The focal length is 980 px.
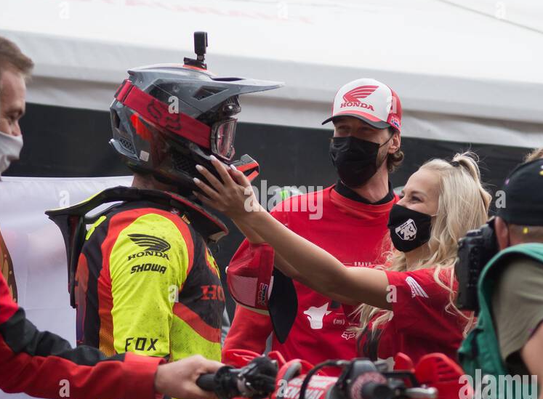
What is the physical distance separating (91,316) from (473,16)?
613 centimetres

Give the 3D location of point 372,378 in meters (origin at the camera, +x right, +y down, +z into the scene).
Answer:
(0.21, 0.37, 2.03)

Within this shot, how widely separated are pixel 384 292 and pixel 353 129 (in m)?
1.11

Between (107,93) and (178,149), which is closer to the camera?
(178,149)

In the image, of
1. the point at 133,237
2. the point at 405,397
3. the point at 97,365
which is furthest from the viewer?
the point at 133,237

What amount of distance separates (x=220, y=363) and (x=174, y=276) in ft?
1.97

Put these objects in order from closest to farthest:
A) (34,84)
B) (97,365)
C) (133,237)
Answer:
1. (97,365)
2. (133,237)
3. (34,84)

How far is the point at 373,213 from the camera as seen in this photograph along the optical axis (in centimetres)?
399

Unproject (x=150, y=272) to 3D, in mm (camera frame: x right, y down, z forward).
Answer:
(-367, 221, 2989)

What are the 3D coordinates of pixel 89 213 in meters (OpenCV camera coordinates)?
(-0.62, 0.05, 3.33)

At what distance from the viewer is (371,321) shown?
3.47 metres

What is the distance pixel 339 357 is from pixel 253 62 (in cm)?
259

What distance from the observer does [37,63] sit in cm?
525

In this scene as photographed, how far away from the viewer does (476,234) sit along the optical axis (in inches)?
94.9

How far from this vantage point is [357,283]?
3064mm

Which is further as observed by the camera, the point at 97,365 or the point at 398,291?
the point at 398,291

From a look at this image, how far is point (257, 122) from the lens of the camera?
18.5 feet

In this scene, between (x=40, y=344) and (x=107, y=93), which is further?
(x=107, y=93)

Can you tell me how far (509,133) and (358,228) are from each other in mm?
2433

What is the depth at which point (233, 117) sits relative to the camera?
347cm

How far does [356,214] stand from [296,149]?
6.18ft

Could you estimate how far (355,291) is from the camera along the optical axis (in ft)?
10.1

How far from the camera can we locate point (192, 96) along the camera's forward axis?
3350 millimetres
